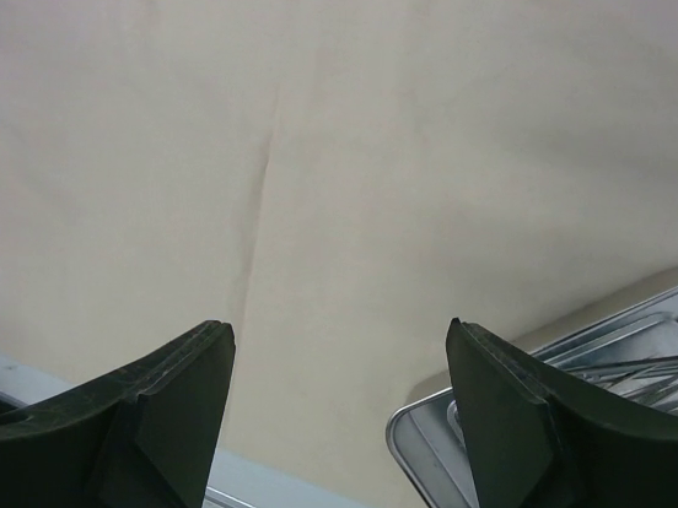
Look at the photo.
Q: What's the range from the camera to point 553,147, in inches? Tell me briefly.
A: Point 553,147 is at a depth of 11.7 inches.
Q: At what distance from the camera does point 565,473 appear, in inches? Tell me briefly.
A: Along the camera's viewing axis, point 565,473 is 2.8 inches out.
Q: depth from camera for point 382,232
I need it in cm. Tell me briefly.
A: Point 382,232 sits 34.5 centimetres from the camera.
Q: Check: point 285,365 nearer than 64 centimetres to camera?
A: yes
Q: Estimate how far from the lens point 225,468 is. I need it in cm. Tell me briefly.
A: The depth of point 225,468 is 45.0 centimetres.
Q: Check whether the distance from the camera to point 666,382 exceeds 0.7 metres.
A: no
